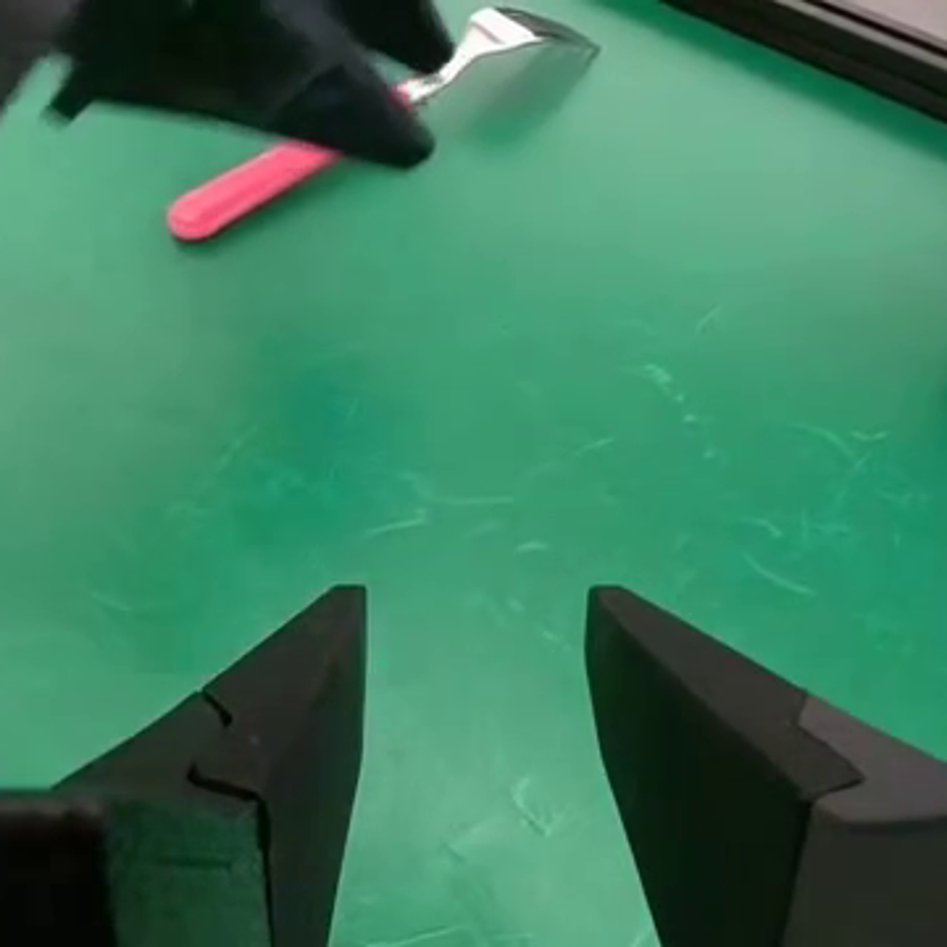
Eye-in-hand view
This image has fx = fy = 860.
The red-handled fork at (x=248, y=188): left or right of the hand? Left, as far as I can tell.
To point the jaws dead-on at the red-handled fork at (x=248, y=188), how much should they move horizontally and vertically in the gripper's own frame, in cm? Shift 5.9 centimetres left and 4.5 centimetres up.
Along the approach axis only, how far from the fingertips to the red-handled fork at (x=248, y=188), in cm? 21.4 centimetres forward.
